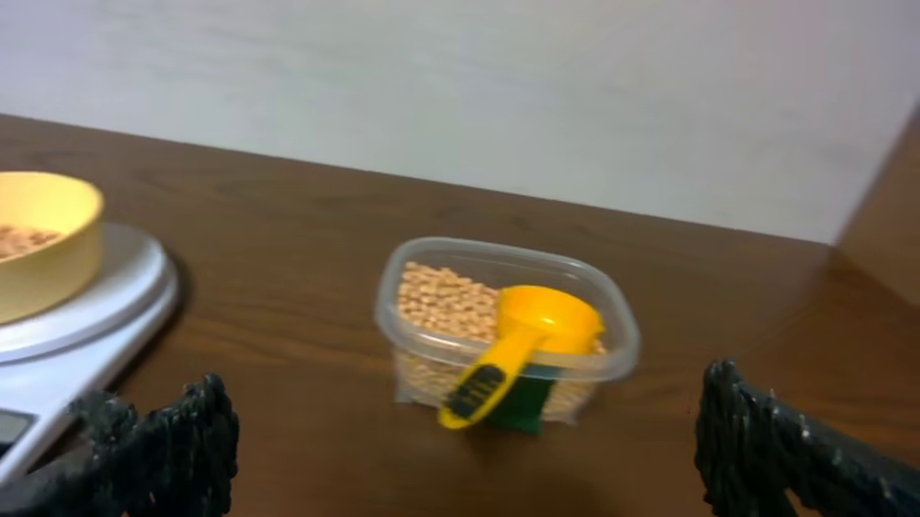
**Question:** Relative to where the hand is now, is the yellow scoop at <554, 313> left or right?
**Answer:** right

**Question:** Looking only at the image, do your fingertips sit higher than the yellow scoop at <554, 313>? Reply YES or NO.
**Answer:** NO.

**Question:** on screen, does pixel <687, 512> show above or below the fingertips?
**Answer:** Below.

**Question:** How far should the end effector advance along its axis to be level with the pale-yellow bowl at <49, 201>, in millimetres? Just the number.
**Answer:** 227

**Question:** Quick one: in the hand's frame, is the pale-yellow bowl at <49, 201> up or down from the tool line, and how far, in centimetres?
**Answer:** 2.5 down

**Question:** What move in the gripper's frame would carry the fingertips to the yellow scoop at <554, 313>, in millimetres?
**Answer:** 64 to the right, 91 down, 192 forward

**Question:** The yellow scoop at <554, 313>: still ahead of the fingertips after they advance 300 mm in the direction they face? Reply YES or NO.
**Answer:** NO.

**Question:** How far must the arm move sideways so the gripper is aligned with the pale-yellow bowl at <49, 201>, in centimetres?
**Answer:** 27.7 to the left

